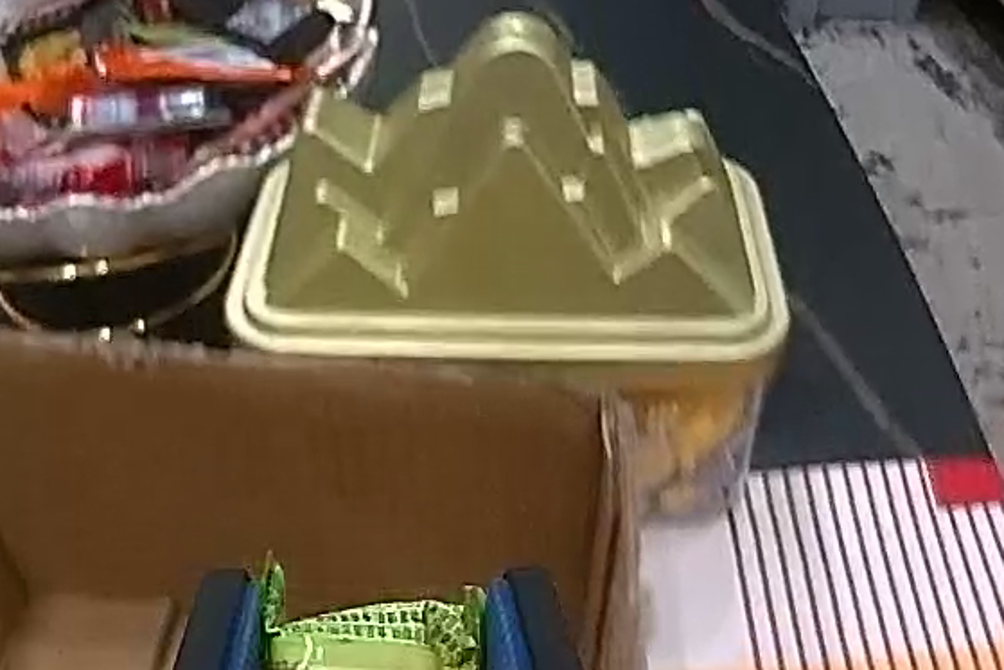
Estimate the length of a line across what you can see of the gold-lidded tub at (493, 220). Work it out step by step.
Actual size ≈ 18.9 cm
Opposite edges: (298, 140), (782, 346)
Apparent size = √((782 - 298)² + (346 - 140)²) = 526 px
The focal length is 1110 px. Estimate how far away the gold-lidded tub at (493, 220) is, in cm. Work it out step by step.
Distance from the camera = focal length × actual size / apparent size = 1110 × 18.9 / 526 = 39.9 cm
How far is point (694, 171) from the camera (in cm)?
38.4
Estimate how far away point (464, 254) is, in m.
0.383
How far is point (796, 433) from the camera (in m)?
0.473
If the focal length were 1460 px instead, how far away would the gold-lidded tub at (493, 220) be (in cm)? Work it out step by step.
Distance from the camera = focal length × actual size / apparent size = 1460 × 18.9 / 526 = 52.5 cm
